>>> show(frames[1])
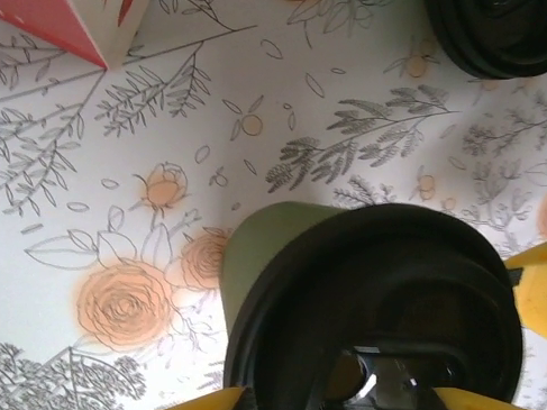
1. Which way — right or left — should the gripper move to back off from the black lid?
left
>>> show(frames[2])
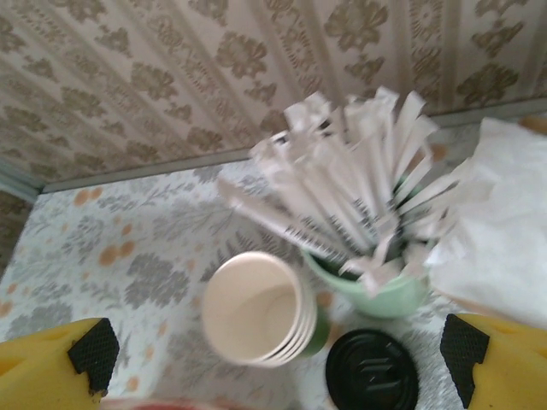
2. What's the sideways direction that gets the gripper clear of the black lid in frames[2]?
left
